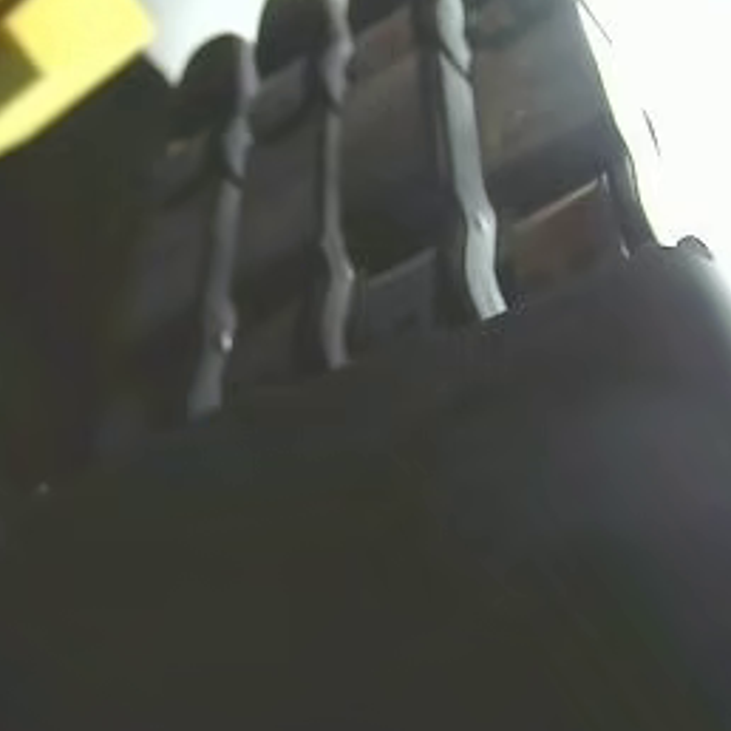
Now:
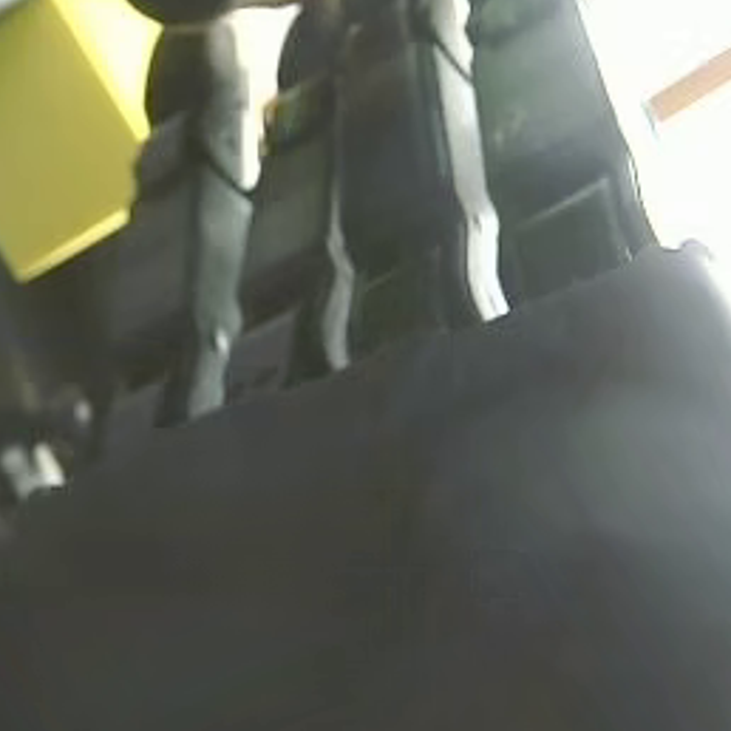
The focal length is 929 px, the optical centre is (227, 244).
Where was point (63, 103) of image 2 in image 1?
out of view
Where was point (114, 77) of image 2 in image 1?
out of view
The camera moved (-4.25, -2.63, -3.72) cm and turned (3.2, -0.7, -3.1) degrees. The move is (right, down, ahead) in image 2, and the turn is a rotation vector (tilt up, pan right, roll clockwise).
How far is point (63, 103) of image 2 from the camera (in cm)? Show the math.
Match in image 1: out of view, so can't triangulate
Depth by eye ≈ 47.3 cm
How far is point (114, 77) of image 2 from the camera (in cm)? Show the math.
Match in image 1: out of view, so can't triangulate
Depth by eye ≈ 46.4 cm
